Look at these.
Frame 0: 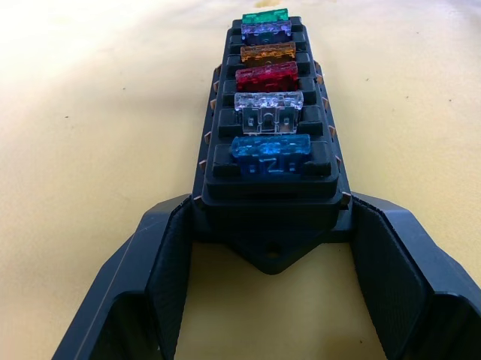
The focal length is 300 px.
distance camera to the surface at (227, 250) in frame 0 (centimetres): 9.5
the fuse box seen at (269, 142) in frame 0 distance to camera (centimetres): 8.3
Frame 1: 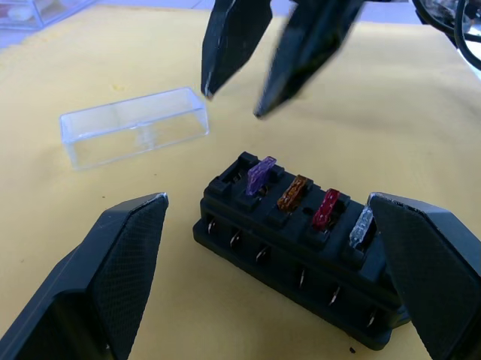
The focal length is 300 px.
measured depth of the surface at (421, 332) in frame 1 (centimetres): 7.3
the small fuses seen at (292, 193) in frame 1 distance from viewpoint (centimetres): 14.1
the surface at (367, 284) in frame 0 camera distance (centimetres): 7.4
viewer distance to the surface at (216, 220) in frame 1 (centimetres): 15.1
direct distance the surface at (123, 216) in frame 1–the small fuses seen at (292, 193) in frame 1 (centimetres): 8.5
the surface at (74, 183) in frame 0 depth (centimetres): 12.1
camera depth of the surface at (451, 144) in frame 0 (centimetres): 12.2
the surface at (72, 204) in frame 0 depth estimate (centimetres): 11.3
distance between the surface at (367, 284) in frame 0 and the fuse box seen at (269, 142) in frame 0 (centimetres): 4.5
